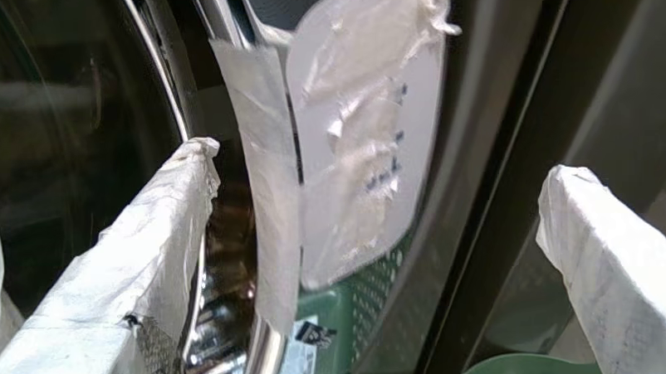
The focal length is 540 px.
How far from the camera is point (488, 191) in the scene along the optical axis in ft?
0.915

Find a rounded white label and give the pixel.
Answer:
(372,111)

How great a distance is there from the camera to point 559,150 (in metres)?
0.247

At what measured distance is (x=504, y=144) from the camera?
0.838ft

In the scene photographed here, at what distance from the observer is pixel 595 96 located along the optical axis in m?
0.226

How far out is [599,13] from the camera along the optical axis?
0.665ft

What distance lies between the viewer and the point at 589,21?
0.676 feet

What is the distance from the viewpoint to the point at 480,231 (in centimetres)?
30.1

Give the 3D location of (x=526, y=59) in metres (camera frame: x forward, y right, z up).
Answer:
(0.225, 0.080, 0.053)

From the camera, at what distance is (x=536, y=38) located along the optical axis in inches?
8.51
